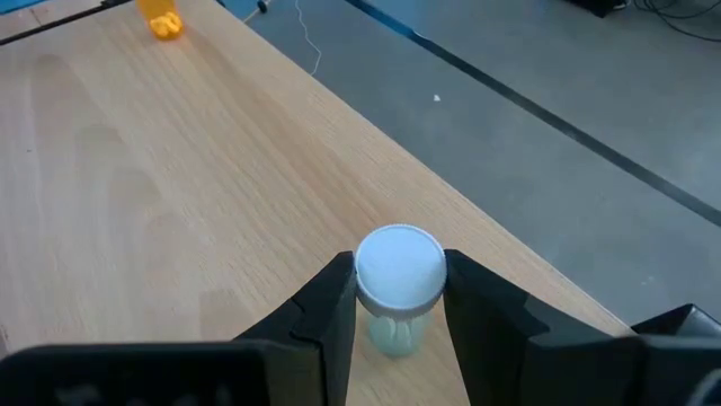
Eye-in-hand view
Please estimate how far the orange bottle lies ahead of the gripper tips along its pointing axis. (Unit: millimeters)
187
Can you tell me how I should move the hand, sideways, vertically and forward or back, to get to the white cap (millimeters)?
2 left, 8 up and 6 back
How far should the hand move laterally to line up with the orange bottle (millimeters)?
152 left
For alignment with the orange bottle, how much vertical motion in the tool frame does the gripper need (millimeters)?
82 up
